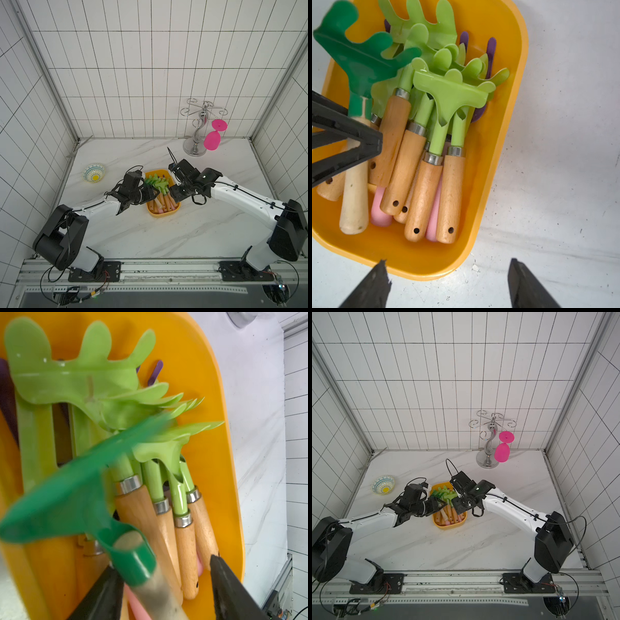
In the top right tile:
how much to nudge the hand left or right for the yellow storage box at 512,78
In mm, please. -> 51 mm to the right
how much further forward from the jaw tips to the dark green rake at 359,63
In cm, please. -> ~11 cm
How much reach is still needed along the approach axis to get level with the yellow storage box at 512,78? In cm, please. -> ~12 cm
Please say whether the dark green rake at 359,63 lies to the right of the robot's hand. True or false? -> false
